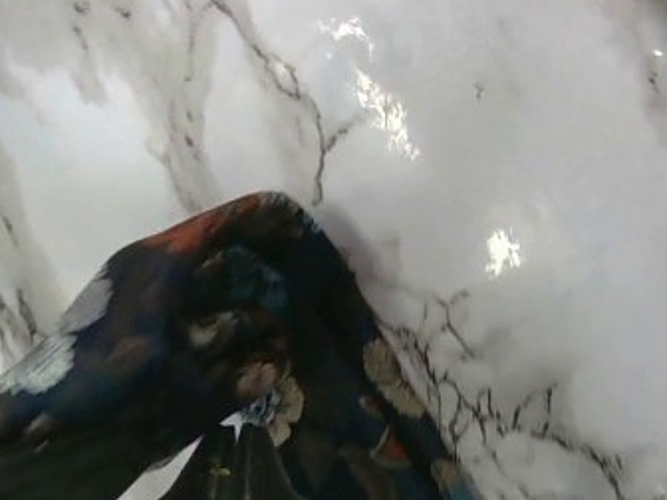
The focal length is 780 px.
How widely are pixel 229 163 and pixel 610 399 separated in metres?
0.094

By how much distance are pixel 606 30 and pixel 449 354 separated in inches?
2.59

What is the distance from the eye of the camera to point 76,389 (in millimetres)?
103

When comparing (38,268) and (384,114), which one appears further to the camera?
(38,268)

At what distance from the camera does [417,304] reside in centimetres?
16.2

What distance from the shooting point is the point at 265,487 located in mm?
106

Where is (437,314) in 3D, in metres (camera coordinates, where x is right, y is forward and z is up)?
(0.021, 0.161, -0.013)

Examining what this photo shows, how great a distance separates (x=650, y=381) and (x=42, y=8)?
164 millimetres

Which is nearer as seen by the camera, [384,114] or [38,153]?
[384,114]

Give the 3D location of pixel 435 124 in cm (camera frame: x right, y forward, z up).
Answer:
(1.9, 15.5, 2.4)

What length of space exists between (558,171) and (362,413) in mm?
65

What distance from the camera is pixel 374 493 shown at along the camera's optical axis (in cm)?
17.3

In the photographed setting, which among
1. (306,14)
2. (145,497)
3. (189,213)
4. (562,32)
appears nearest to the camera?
(562,32)

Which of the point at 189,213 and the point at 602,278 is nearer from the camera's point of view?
the point at 602,278

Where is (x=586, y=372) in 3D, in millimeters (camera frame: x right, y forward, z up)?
(47, 149, -23)

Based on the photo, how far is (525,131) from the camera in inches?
5.80

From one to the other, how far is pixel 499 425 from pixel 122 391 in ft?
0.279

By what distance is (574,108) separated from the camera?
0.468ft

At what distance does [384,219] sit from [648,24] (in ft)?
0.190

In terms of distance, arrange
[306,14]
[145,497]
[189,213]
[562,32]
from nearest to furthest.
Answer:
[562,32], [306,14], [189,213], [145,497]

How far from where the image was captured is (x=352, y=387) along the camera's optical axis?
0.170m

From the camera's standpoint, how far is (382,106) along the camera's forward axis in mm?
159

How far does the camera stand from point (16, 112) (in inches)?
8.16
